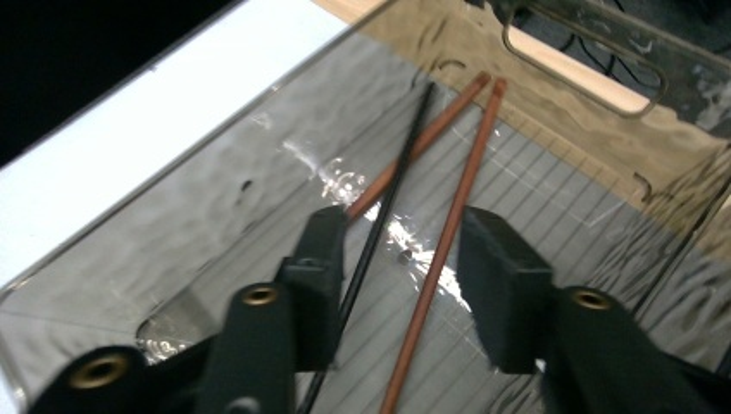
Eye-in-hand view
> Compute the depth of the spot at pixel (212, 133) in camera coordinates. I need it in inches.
5.9 in
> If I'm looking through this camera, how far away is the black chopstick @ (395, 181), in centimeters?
21.2 cm
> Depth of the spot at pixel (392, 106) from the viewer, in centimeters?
24.0 cm
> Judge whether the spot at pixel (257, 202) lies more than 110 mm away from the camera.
yes
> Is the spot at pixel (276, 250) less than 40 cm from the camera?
yes
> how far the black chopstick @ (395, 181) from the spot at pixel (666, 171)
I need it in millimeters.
141 mm
